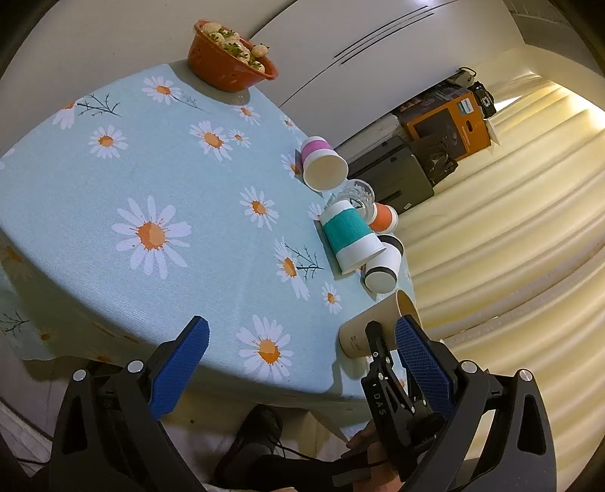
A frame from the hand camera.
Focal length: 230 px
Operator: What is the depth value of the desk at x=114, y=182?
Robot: 13 cm
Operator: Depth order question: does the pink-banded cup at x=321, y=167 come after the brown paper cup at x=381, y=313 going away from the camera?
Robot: yes
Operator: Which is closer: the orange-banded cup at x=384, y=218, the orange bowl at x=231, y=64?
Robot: the orange bowl
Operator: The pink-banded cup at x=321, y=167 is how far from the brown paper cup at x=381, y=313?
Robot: 24 cm
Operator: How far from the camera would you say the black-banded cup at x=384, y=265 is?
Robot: 37 cm
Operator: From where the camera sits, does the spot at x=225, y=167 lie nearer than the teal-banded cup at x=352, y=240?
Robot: yes
